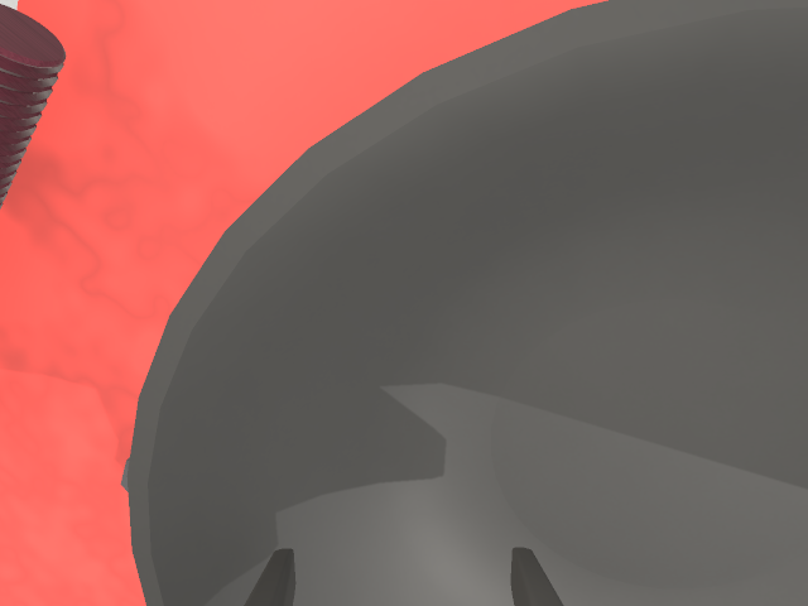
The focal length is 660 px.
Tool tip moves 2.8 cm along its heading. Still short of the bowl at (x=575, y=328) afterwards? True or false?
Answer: False.
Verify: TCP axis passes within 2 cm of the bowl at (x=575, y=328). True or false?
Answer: False.
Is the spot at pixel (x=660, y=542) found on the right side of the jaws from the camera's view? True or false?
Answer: True.
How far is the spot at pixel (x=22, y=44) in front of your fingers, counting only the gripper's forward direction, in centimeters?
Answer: 1.9 cm.
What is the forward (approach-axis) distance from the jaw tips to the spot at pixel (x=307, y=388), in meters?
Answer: 0.009 m.
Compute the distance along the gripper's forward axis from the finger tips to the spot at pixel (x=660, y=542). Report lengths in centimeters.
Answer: 1.6 cm.
